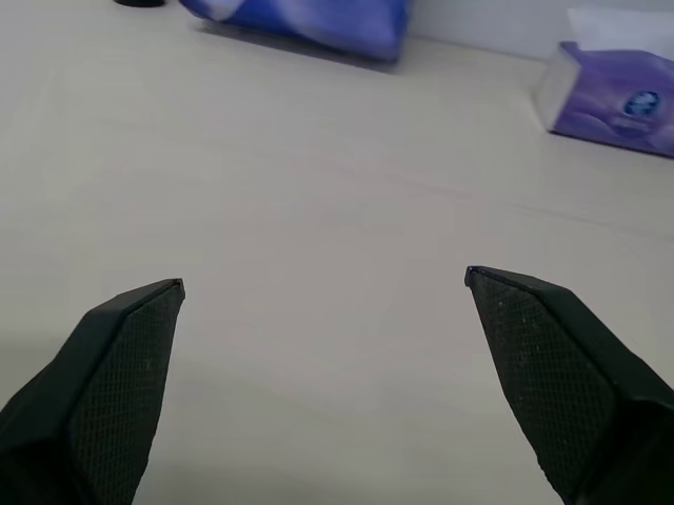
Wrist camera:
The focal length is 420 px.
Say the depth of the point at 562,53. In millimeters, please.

370 millimeters

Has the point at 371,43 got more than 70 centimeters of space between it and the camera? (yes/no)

No

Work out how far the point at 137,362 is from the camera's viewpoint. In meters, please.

0.075 meters

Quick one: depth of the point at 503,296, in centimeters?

8.6 centimeters

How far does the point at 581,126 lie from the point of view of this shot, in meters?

0.362 meters

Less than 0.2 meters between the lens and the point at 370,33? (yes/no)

No

